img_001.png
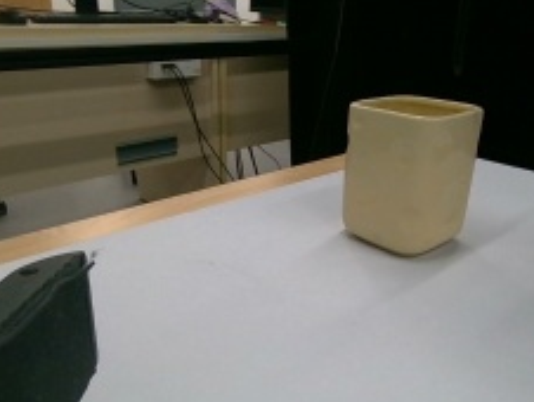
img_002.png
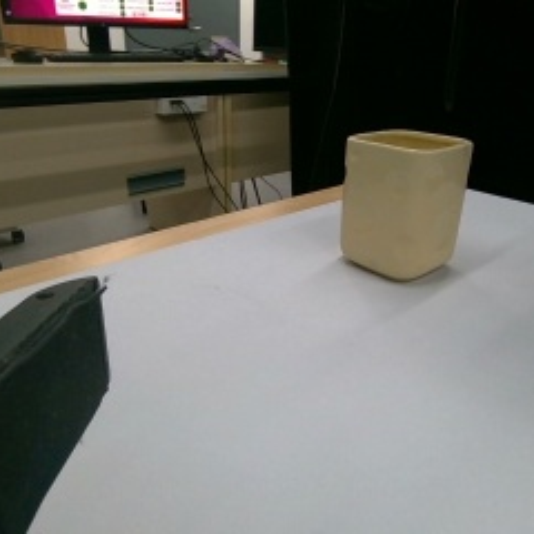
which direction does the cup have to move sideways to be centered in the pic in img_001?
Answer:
Left.
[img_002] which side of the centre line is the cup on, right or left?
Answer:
Right.
